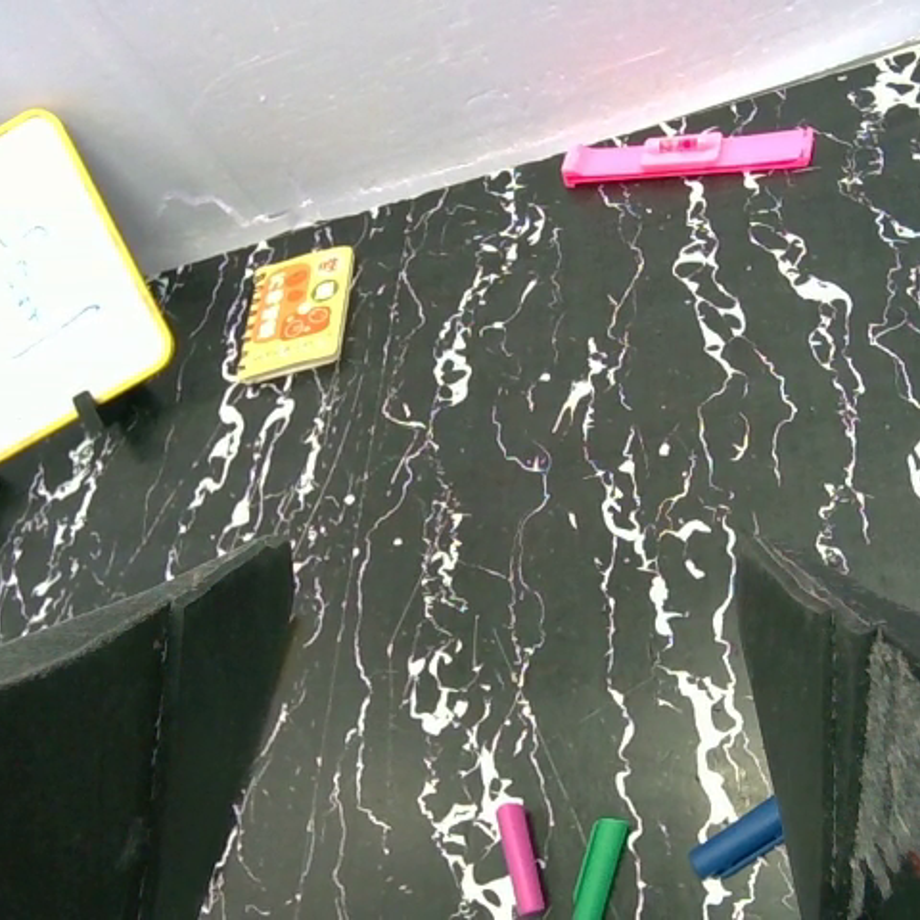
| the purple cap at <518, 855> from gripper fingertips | 0.212 m |
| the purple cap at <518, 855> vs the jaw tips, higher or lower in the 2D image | lower |
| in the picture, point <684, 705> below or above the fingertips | below |
